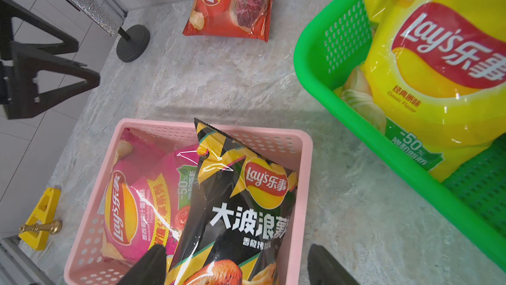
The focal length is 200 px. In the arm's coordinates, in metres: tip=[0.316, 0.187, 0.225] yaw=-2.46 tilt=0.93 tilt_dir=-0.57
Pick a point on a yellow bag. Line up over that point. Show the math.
Yellow bag: pixel (443, 68)
Spot straight below the gripper: (290, 239)
Offset right in the picture ≈ 0.148 m
Offset up in the picture ≈ 0.123 m
Picture right, in the arm's axes = (cos(yaw), sin(yaw)) = (cos(-2.46), sin(-2.46)) = (-0.777, -0.630)
Picture up, in the arm's axes = (-sin(yaw), cos(yaw)) = (0.630, -0.777)
Move = offset right * picture right + offset up * picture up = 0.148 * (-0.777, -0.630) + 0.123 * (0.630, -0.777) = (-0.038, -0.189) m
Target = tip + move = (0.316, 0.187) + (-0.038, -0.189) = (0.278, -0.002) m
Distance to move = sqrt((-0.038)^2 + (-0.189)^2) = 0.193 m
Already lined up (within 0.02 m)? 0.193 >= 0.02, so no
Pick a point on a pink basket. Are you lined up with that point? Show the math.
Pink basket: pixel (91, 275)
Spot straight below the gripper: (290, 239)
Offset right in the picture ≈ -0.326 m
Offset up in the picture ≈ -0.057 m
Picture right, in the arm's axes = (cos(yaw), sin(yaw)) = (cos(-2.46), sin(-2.46)) = (-0.777, -0.630)
Picture up, in the arm's axes = (-sin(yaw), cos(yaw)) = (0.630, -0.777)
Move = offset right * picture right + offset up * picture up = -0.326 * (-0.777, -0.630) + (-0.057) * (0.630, -0.777) = (0.217, 0.250) m
Target = tip + move = (0.316, 0.187) + (0.217, 0.250) = (0.533, 0.437) m
Distance to move = sqrt(0.217^2 + 0.250^2) = 0.331 m
Lined up (within 0.02 m)? 0.331 >= 0.02, so no
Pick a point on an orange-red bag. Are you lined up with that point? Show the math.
Orange-red bag: pixel (230, 11)
Spot straight below the gripper: (290, 239)
Offset right in the picture ≈ -0.074 m
Offset up in the picture ≈ 0.368 m
Picture right, in the arm's axes = (cos(yaw), sin(yaw)) = (cos(-2.46), sin(-2.46)) = (-0.777, -0.630)
Picture up, in the arm's axes = (-sin(yaw), cos(yaw)) = (0.630, -0.777)
Move = offset right * picture right + offset up * picture up = -0.074 * (-0.777, -0.630) + 0.368 * (0.630, -0.777) = (0.289, -0.239) m
Target = tip + move = (0.316, 0.187) + (0.289, -0.239) = (0.605, -0.052) m
Distance to move = sqrt(0.289^2 + (-0.239)^2) = 0.375 m
Lined up (within 0.02 m)? 0.375 >= 0.02, so no
